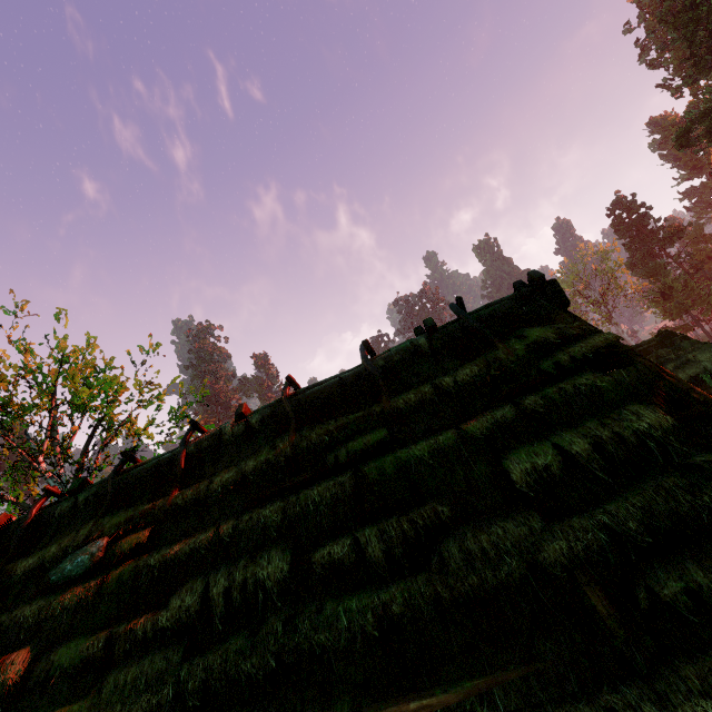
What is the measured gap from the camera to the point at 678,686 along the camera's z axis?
220 centimetres

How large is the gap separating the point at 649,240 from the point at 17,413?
223 feet

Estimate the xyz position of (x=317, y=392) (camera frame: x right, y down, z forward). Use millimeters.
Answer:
(-707, 666, 6559)

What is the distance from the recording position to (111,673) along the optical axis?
3994mm

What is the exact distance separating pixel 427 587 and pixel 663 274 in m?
60.3

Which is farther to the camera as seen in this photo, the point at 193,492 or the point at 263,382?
the point at 263,382

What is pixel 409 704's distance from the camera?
2.72 meters

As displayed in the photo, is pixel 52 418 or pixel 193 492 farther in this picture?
pixel 52 418

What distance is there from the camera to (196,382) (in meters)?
74.6

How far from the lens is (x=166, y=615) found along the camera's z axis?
4.18 meters

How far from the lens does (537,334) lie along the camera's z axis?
17.3 feet

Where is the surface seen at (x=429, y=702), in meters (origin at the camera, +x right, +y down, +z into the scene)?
(0.56, 2.62, 2.69)

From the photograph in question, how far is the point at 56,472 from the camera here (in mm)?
13688

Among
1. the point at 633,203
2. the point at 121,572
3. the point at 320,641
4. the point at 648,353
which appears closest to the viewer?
the point at 320,641

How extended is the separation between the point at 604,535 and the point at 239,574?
3.82m

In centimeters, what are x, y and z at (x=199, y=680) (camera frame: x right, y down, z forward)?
(-152, 315, 346)

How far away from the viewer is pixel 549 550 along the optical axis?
3.14m

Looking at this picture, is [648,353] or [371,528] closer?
[371,528]

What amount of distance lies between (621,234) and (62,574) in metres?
70.1

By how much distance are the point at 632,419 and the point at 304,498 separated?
3.87 meters

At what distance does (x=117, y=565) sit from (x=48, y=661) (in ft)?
3.94

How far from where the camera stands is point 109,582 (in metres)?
5.00

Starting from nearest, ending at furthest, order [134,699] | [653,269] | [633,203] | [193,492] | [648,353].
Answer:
1. [134,699]
2. [193,492]
3. [648,353]
4. [653,269]
5. [633,203]
